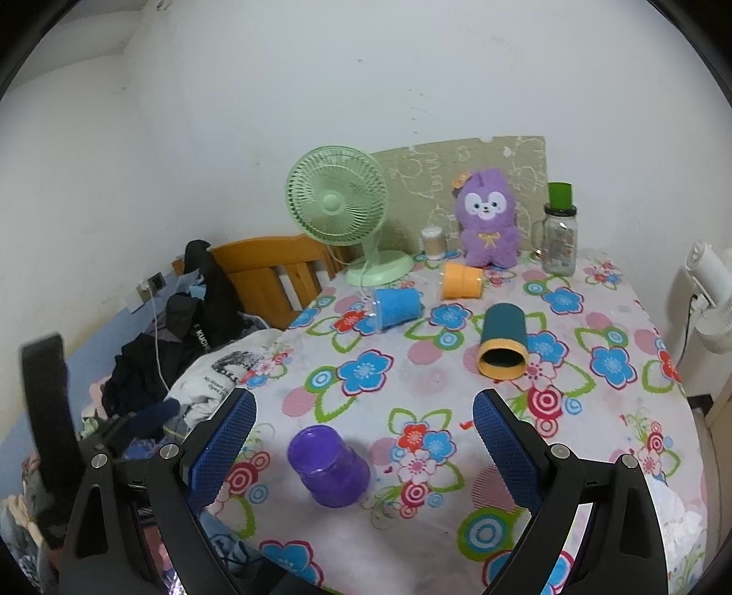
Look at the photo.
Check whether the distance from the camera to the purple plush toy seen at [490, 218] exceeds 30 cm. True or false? True
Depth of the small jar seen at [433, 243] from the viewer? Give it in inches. 26.3 in
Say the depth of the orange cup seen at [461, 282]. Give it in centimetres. 47.8 cm
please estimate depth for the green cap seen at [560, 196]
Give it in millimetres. 405 mm
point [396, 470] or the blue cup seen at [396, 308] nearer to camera Point [396, 470]
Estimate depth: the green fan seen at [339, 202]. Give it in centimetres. 51.2 cm
